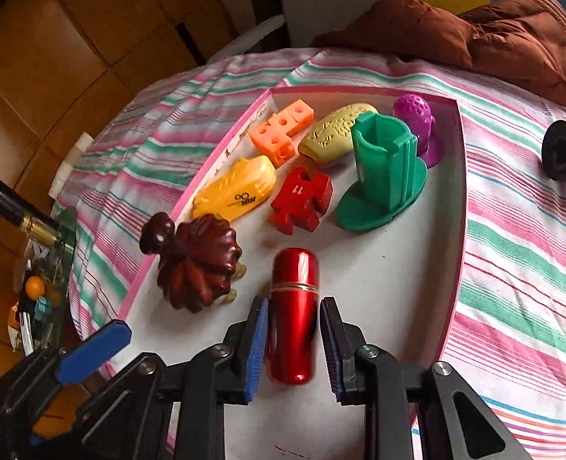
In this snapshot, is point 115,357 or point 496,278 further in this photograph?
point 115,357

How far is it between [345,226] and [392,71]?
0.247 metres

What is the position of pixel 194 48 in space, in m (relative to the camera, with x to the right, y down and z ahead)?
(-0.440, -0.888, 0.909)

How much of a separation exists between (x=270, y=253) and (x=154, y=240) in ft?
0.252

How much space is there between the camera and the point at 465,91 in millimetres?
190

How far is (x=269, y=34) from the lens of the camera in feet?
2.473

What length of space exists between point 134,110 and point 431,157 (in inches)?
28.57

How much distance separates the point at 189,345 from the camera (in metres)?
0.148

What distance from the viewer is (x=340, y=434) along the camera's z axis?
0.307 ft

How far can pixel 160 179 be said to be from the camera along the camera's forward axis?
276mm

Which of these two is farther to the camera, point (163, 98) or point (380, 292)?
point (163, 98)

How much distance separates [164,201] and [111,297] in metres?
0.117

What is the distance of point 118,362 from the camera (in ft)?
0.471

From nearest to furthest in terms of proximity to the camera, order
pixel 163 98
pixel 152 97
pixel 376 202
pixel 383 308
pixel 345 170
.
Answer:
1. pixel 383 308
2. pixel 376 202
3. pixel 345 170
4. pixel 163 98
5. pixel 152 97

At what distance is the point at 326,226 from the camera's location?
0.159 meters

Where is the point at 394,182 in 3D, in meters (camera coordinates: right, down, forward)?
(0.059, -0.026, 0.121)

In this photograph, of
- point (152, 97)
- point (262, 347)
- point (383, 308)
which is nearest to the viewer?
point (262, 347)

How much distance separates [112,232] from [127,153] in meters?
0.205

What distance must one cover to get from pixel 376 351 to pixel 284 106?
24.1 centimetres

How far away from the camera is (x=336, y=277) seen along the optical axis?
0.140m

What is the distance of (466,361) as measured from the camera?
0.092 m

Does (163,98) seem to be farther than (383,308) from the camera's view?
Yes

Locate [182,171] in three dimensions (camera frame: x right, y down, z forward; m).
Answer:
(-0.116, -0.067, 0.263)
